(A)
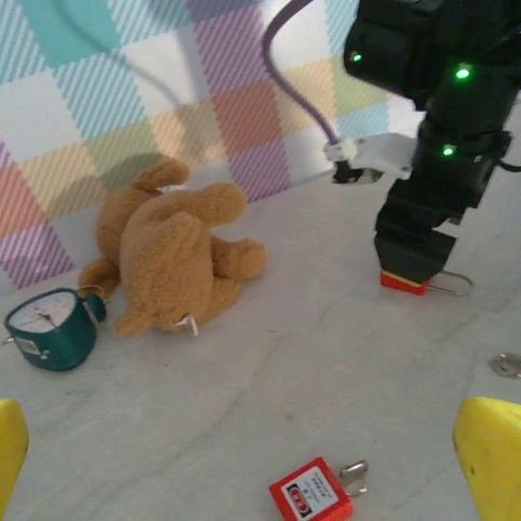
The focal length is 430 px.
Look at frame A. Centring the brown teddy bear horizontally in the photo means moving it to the right.
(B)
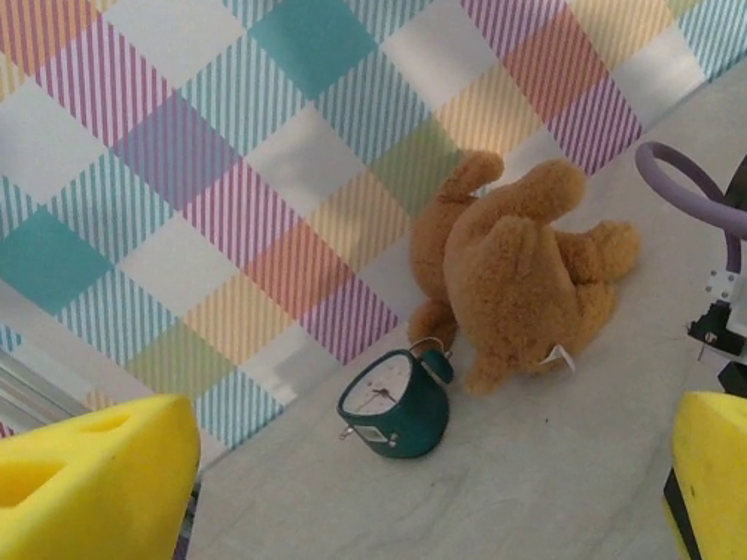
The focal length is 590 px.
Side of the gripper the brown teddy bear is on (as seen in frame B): right
